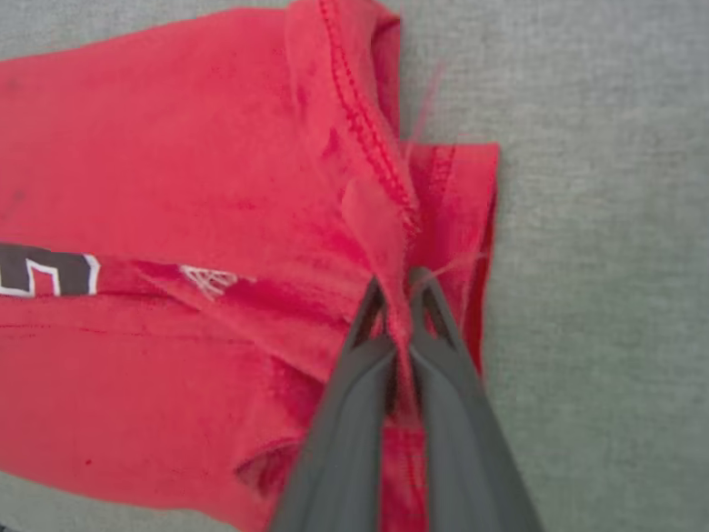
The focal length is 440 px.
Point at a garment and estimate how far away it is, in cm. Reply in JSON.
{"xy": [164, 180], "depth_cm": 13.9}
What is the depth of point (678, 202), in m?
0.11
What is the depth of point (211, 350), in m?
0.14
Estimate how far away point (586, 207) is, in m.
0.12
